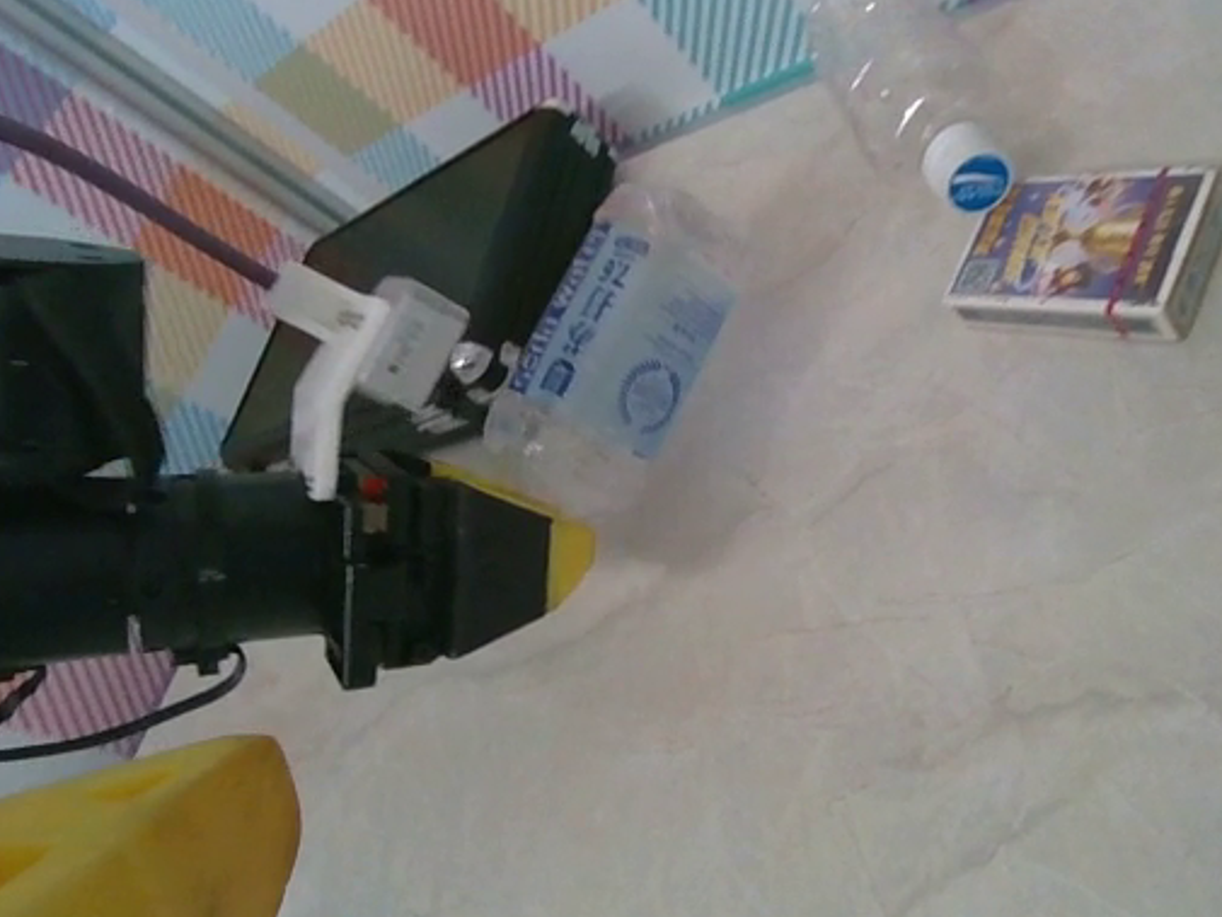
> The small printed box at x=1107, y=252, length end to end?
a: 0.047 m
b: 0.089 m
b
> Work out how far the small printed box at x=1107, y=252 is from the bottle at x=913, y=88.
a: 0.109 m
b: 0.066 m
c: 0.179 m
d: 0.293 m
a
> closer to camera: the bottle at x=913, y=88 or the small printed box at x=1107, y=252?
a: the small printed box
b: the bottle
a
